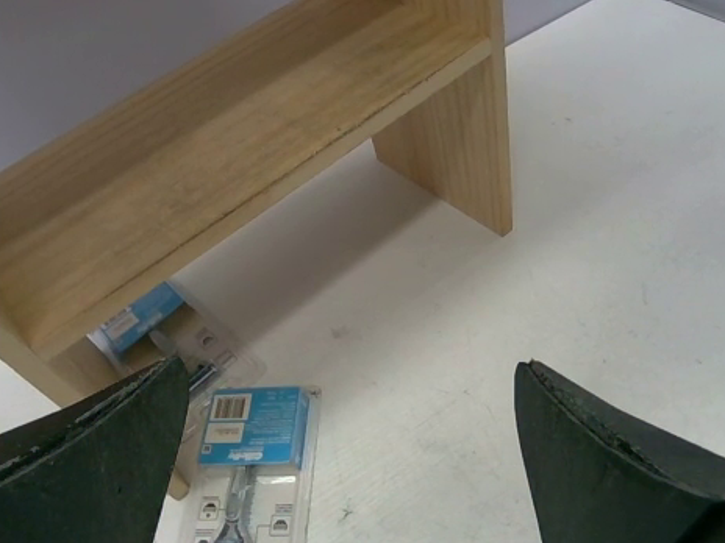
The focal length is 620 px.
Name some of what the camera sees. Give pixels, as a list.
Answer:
- clear blister pack [246,503]

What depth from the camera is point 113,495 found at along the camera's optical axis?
0.106 m

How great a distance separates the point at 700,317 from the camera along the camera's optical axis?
0.503m

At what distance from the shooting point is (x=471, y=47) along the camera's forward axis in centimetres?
44.6

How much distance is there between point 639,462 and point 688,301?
1.620 ft

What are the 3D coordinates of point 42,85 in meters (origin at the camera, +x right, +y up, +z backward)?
(-0.292, 0.170, -0.570)

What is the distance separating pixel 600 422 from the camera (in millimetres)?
100

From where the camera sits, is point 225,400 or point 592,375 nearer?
point 592,375

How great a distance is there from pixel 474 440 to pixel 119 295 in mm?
284

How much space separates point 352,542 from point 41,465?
1.326ft

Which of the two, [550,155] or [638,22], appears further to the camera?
[638,22]

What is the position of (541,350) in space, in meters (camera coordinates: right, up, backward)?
(0.152, -0.067, -0.516)

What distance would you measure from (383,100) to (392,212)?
0.245 meters

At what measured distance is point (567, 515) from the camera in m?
0.108

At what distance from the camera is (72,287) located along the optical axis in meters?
0.371

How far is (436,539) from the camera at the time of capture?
0.435 metres

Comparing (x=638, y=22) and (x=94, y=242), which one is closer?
(x=94, y=242)

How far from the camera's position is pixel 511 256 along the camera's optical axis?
1.936 feet
